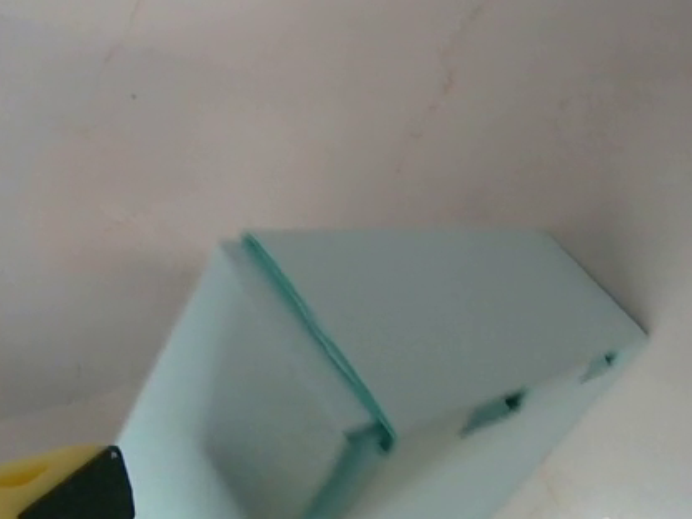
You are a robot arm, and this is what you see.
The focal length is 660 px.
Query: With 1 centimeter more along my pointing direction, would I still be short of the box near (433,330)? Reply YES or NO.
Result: YES.
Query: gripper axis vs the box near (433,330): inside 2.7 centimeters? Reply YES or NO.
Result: YES.
